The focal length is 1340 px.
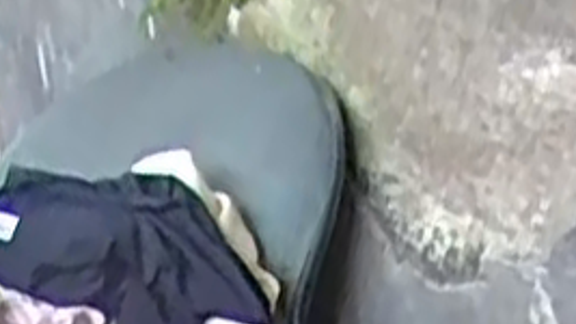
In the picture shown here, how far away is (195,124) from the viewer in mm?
1259

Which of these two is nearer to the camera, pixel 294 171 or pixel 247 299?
pixel 247 299

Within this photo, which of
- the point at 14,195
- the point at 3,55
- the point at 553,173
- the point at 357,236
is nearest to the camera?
the point at 14,195

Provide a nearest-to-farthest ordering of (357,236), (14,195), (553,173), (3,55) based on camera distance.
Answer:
(14,195) < (553,173) < (357,236) < (3,55)

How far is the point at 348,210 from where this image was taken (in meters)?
1.267

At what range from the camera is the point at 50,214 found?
928 mm

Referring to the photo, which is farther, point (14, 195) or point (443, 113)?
point (443, 113)

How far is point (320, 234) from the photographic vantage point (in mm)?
1130

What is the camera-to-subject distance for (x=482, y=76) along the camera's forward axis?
1.149 m

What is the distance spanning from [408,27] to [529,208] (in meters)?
0.191

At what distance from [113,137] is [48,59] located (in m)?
0.276

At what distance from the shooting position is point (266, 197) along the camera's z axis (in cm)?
115.6

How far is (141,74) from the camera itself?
1.302 meters

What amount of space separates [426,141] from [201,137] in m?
0.207

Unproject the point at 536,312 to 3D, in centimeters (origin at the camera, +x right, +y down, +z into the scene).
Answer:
(21.7, 13.1, 115.7)

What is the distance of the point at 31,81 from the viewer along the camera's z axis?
1589 millimetres

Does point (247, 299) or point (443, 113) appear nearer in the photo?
point (247, 299)

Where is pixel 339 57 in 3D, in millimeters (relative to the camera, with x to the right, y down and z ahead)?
(48, -97, 1250)

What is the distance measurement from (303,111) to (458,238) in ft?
0.593

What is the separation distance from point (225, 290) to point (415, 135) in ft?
1.003

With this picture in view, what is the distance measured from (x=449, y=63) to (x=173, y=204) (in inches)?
11.97

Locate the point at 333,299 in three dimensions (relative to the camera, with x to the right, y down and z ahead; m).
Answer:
(0.044, 0.133, 1.302)

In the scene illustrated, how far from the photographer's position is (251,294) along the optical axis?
100.3cm
